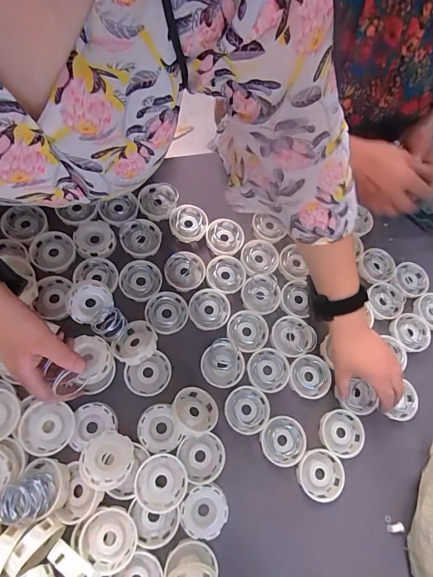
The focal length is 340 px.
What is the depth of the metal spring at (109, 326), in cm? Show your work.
Endpoints: (95, 334), (122, 314)
Actual size: about 4.6 cm
Size in the image = sqrt((122 - 95)^2 + (334 - 314)^2) = 34 px
Distance from the camera = focal length * actual size / size in the image = 340 * 4.6 / 34 = 46.0 cm
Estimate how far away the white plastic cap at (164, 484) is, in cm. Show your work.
Endpoints: (160, 453), (160, 514)
Actual size: about 7.2 cm
Size in the image = 514 - 453 = 61 px
Distance from the camera = focal length * actual size / size in the image = 340 * 7.2 / 61 = 40.1 cm
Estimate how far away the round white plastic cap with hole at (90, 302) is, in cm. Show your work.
Endpoints: (65, 302), (114, 302)
Actual size: about 6.6 cm
Size in the image = 114 - 65 = 49 px
Distance from the camera = focal length * actual size / size in the image = 340 * 6.6 / 49 = 45.8 cm
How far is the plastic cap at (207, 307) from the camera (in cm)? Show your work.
Endpoints: (209, 288), (209, 331)
Actual size: about 6.5 cm
Size in the image = 331 - 288 = 43 px
Distance from the camera = focal length * actual size / size in the image = 340 * 6.5 / 43 = 51.4 cm
